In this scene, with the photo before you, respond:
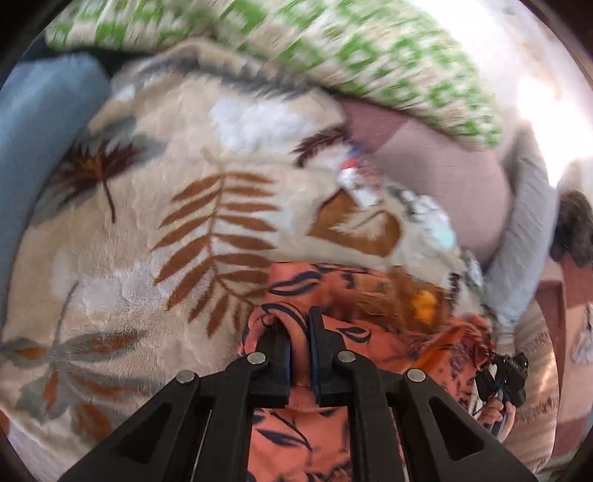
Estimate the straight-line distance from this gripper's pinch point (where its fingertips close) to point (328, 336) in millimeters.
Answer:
41

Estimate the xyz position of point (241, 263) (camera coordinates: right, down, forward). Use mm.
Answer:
(-44, 7, 179)

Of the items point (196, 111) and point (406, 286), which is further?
point (406, 286)

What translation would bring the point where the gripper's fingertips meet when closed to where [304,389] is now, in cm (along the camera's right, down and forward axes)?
(0.4, 2.4, -4.4)

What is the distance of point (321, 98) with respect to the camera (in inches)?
9.64

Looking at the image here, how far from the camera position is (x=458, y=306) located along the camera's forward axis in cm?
38.7

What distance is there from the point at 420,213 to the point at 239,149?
31.5cm

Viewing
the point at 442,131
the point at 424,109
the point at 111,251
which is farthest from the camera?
the point at 442,131

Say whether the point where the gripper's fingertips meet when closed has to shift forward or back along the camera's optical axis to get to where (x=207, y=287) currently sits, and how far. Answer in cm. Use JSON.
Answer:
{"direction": "forward", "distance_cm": 3.0}

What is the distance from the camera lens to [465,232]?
409 mm

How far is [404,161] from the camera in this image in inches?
12.91

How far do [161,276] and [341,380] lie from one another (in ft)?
0.457

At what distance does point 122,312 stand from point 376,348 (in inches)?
7.04

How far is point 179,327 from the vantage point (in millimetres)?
142

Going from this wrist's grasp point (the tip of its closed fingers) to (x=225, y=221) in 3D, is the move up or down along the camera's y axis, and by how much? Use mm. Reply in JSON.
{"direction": "up", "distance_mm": 62}

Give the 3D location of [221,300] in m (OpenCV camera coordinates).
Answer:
(-0.056, 0.035, 0.164)

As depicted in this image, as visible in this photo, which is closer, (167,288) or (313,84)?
(167,288)

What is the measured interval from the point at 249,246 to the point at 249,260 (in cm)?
1.2

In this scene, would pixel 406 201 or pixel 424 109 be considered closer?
pixel 424 109

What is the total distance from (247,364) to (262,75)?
287 mm

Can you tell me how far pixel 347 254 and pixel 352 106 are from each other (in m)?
0.236

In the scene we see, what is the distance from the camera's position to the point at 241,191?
0.633 feet

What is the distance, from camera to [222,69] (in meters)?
0.188

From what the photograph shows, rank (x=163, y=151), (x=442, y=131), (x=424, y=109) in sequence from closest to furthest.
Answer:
(x=163, y=151), (x=424, y=109), (x=442, y=131)

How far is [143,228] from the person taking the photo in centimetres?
14.5

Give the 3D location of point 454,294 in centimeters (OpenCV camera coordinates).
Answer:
(32.7, 8.2, 38.2)

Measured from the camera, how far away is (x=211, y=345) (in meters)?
0.151
